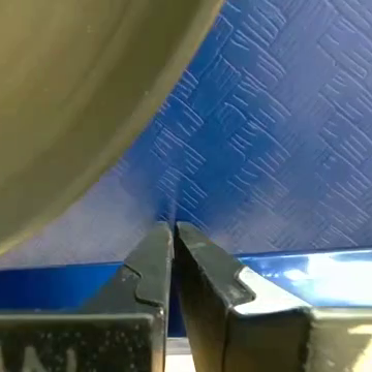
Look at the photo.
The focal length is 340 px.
Input: Camera distance of the point at (142, 232)? No need to be exact.
Output: about 11cm
Input: Between the point at (296, 137) and the point at (201, 249), how far is it? No need to be exact.
Output: about 5cm
Input: Which one is farther, camera-wise: the point at (296, 137) or the point at (95, 299)?
Output: the point at (296, 137)
Input: Estimate the camera's range to the point at (201, 249). No need to be exact.
Output: about 8cm
Input: I want to know how far the point at (269, 219) is from the camera. No need to be exact.
Output: about 11cm
Input: Identify whichever of the point at (192, 316) and the point at (281, 209) lies farther from the camera.
Output: the point at (281, 209)
Input: What is the Euclidean distance between the point at (95, 299) and the point at (281, 209)? No need to be exact.
Output: about 7cm
